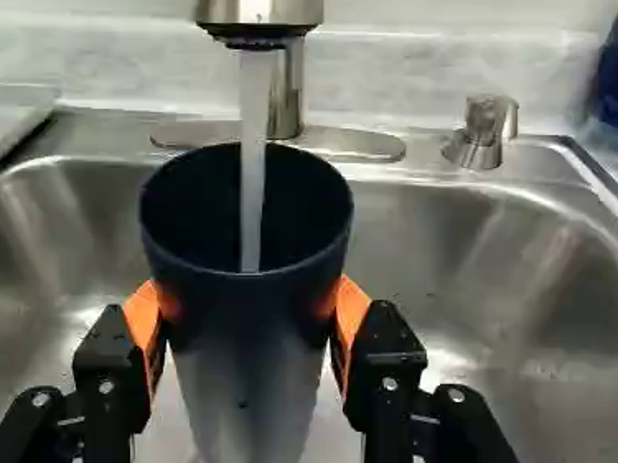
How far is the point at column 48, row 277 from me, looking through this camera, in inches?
15.6 inches

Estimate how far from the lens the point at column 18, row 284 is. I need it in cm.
36.4 centimeters

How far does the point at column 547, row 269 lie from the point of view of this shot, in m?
0.373 meters

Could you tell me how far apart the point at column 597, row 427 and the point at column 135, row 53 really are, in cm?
53.6 centimeters

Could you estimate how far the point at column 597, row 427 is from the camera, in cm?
31.6 centimeters

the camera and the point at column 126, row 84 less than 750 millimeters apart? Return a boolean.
true

